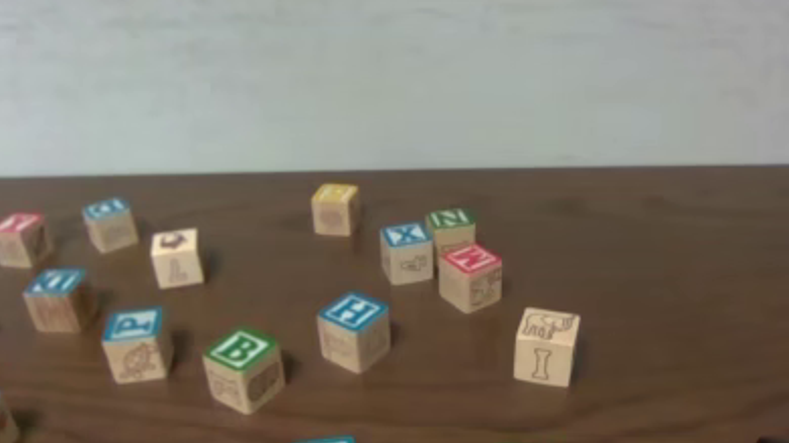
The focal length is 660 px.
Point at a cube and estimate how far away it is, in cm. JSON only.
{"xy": [353, 322], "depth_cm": 36.3}
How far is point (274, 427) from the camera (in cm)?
33.9
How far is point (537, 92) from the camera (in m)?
0.582
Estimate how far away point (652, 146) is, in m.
0.602
